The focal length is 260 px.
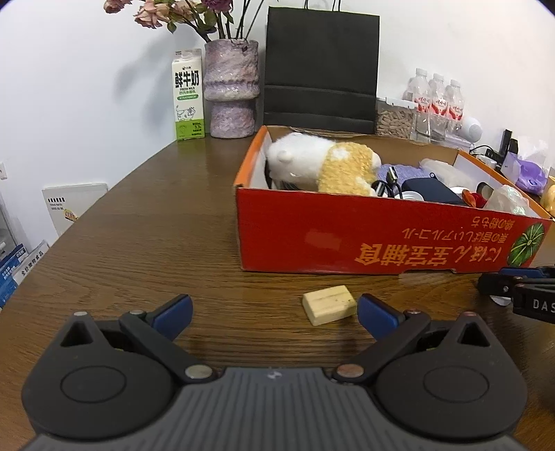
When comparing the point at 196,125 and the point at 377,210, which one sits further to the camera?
the point at 196,125

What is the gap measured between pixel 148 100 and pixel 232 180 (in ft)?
1.667

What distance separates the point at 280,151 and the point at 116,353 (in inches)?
9.23

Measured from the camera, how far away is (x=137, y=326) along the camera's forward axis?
0.266ft

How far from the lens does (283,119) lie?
0.544m

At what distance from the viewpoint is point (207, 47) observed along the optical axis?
0.459m

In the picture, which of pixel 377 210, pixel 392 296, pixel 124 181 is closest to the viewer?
pixel 377 210

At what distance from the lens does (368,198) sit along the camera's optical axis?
0.511ft

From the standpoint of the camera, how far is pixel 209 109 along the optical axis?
0.583 meters

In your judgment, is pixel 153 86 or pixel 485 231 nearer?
pixel 485 231

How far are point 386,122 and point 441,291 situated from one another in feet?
1.595

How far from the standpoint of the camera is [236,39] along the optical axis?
0.441 m

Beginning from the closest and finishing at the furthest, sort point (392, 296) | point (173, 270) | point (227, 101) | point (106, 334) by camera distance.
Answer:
point (106, 334) < point (392, 296) < point (173, 270) < point (227, 101)

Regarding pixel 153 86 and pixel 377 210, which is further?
pixel 153 86

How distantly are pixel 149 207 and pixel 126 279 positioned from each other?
128 millimetres

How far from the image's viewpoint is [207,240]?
9.40 inches

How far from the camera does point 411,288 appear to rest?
0.609 ft

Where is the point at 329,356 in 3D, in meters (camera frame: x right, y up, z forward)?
(0.033, -0.075, 0.141)

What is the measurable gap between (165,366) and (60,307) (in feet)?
0.580

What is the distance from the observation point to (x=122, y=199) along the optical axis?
31.4 cm

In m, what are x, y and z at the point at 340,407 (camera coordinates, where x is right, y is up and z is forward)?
(0.014, -0.038, 0.046)

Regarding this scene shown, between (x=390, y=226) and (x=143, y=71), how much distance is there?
2.511 feet

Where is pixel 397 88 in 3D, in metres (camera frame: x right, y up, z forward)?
(0.336, 0.393, 0.573)
